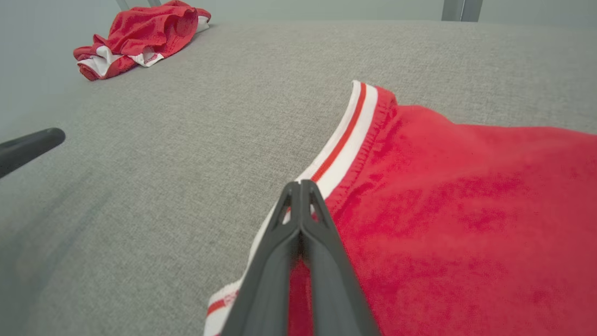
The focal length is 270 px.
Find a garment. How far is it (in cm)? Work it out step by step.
Location: (151, 31)
Endpoints: (75, 57), (210, 15)
Size in the image = √((210 - 75)² + (57 - 15)²) = 141 px
True size ≈ 22.0 cm
Depth = focal length · true size / size in the image = 270 · 22.0 / 141 = 42.1 cm
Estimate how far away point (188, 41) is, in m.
0.405
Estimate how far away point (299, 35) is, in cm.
34.1
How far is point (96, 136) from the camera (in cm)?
26.7
